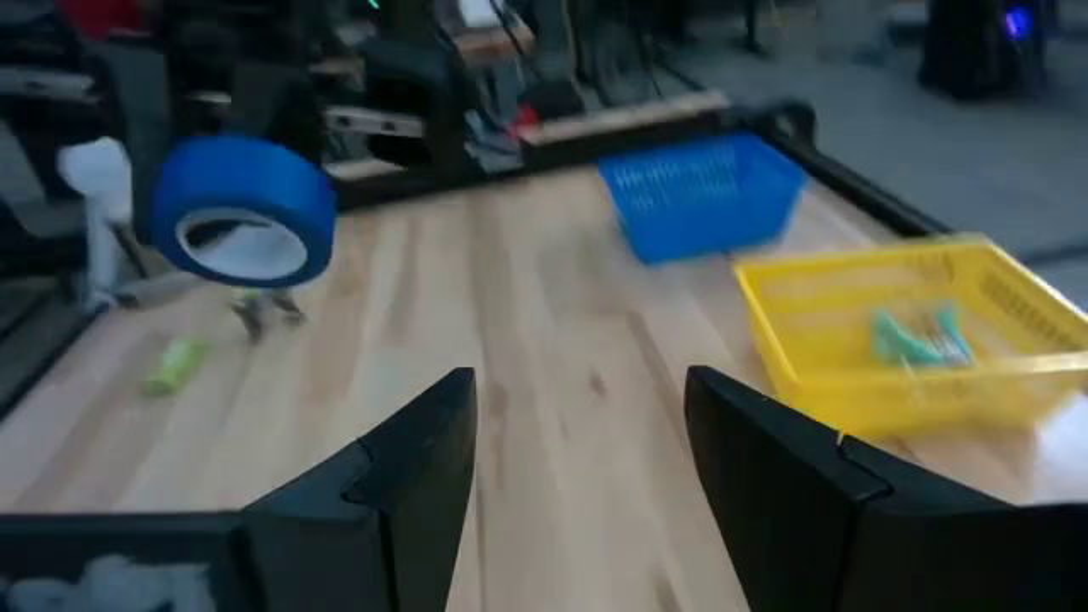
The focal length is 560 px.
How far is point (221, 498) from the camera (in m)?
0.328
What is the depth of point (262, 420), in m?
0.381
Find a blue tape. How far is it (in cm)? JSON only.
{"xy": [243, 215], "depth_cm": 18.9}
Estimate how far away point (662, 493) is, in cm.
29.0
